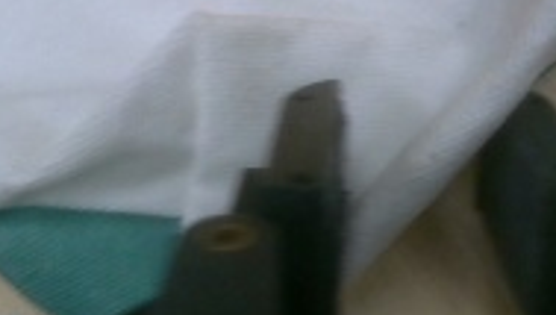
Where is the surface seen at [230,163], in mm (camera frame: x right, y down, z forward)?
(-7, 1, 99)

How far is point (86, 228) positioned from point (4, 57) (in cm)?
3.9

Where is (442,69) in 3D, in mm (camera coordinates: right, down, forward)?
(25, -13, 92)

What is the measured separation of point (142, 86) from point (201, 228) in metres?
0.03

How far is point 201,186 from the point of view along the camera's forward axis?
0.331 feet

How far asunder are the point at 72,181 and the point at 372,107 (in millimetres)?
48

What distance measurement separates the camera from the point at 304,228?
0.241ft

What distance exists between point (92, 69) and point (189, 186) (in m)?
0.03

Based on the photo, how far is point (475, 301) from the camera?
11.0 cm

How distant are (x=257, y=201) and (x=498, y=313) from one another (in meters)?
0.06

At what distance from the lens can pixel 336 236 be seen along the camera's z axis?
7.9 centimetres

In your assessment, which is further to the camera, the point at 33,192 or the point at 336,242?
the point at 33,192

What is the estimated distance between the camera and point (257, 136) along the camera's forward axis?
98mm

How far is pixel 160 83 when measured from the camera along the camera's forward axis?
0.10 m

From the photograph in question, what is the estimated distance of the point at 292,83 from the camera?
0.321ft

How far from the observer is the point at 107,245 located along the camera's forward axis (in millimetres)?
105

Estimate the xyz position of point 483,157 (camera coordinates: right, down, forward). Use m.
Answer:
(0.029, 0.000, 0.089)

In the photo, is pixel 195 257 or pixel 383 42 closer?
pixel 195 257

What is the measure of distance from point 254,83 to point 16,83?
49mm

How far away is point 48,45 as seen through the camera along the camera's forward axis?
12.1 cm

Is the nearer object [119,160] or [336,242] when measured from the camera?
[336,242]
